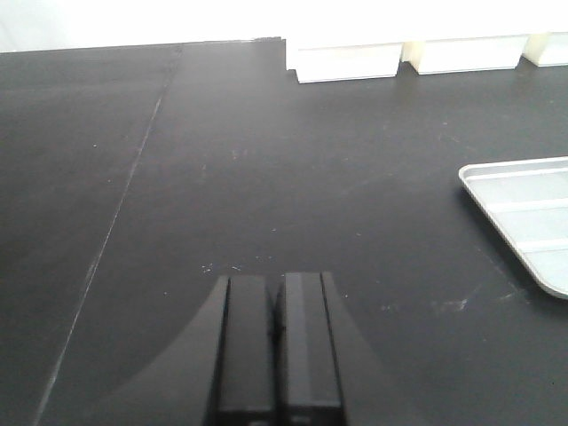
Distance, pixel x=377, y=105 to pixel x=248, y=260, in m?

0.281 m.

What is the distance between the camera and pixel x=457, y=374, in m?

0.236 m.

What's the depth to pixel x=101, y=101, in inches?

21.9 in.

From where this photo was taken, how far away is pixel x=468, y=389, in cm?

23.0 cm.

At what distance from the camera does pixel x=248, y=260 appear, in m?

0.314 m.

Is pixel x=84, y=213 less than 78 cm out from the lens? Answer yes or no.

Yes.

